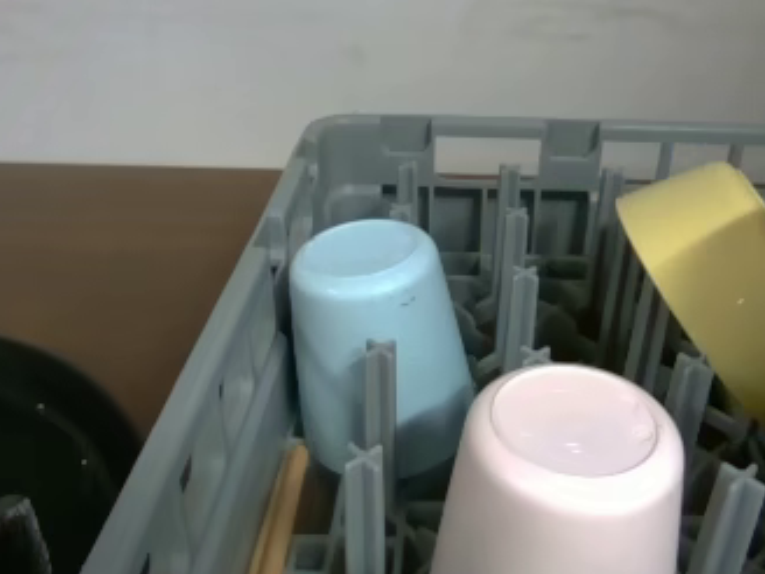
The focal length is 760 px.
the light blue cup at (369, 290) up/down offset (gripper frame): down: 4.9 centimetres
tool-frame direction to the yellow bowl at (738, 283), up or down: down
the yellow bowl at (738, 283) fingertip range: 22.0 centimetres
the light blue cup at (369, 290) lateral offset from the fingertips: left: 1.2 centimetres
